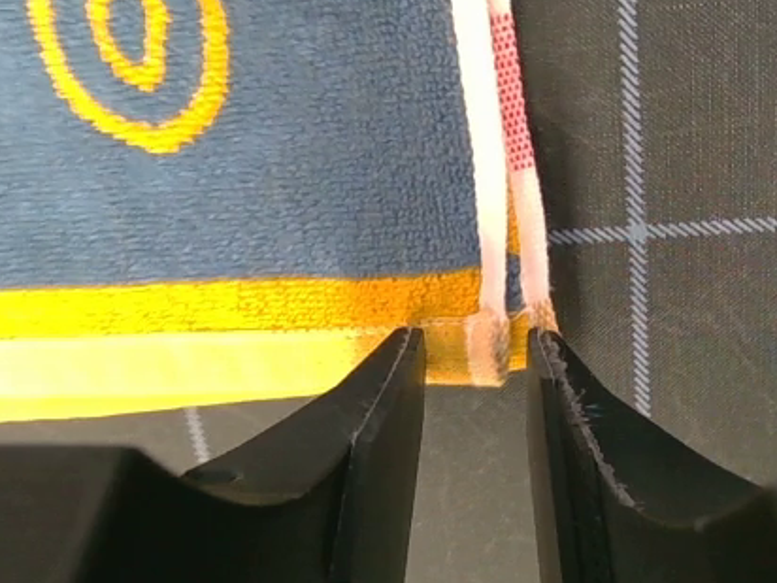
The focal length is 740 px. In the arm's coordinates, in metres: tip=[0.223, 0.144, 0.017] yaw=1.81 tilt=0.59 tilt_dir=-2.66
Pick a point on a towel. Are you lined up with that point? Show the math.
Towel: pixel (204, 129)
Spot straight below the gripper: (473, 351)
Gap right in the picture ≈ -0.053 m
Gap up in the picture ≈ 0.045 m
Picture right, in the arm's axes = (cos(yaw), sin(yaw)) = (cos(1.81), sin(1.81)) = (-0.237, 0.972)
Picture up, in the arm's axes = (-sin(yaw), cos(yaw)) = (-0.972, -0.237)
Move = gap right × picture right + gap up × picture up = -0.053 × (-0.237, 0.972) + 0.045 × (-0.972, -0.237) = (-0.031, -0.062) m
Target = tip + move = (0.223, 0.144) + (-0.031, -0.062) = (0.192, 0.082) m
Distance to move = √((-0.031)² + (-0.062)²) = 0.069 m
Lined up (within 0.02 m)? 0.069 ≥ 0.02, so no
